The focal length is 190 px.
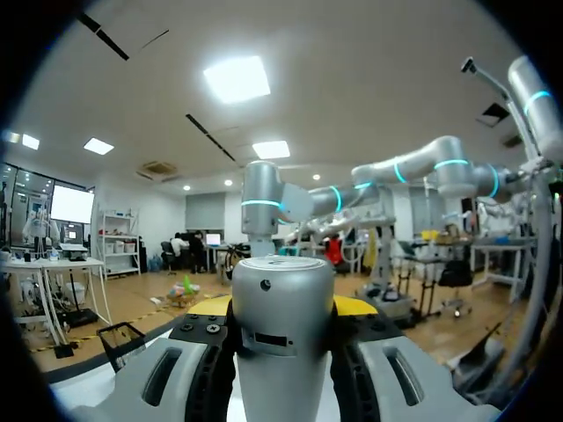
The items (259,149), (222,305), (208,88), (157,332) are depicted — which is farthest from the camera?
(259,149)

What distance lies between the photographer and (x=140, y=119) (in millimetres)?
1761

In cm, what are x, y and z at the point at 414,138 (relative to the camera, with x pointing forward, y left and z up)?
(254.5, -231.6, 142.4)

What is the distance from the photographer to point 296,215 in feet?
1.649

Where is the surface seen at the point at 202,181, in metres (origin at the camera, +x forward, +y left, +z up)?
(4.593, 2.229, 0.965)

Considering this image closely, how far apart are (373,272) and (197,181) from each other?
4594mm

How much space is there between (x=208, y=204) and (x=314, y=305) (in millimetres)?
5588

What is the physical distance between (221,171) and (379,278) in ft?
12.988

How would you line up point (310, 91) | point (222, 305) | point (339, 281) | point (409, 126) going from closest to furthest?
point (222, 305), point (310, 91), point (409, 126), point (339, 281)

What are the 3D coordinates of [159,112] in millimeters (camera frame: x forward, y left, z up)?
(1794, 1706, 1415)

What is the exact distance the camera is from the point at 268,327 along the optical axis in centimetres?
6.8

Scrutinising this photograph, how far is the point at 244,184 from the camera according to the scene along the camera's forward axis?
47.3 cm

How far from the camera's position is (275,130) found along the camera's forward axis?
2.697 m

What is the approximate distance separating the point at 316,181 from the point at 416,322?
13.651 ft

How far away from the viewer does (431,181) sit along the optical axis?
12.005 feet

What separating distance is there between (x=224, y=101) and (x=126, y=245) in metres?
4.076

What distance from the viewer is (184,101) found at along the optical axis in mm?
1732

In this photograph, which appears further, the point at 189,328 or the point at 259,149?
the point at 259,149

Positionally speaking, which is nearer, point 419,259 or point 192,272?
point 419,259

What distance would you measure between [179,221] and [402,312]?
5955mm

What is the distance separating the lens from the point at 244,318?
72 millimetres

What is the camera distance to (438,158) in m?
0.392

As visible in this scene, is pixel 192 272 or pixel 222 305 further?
pixel 192 272
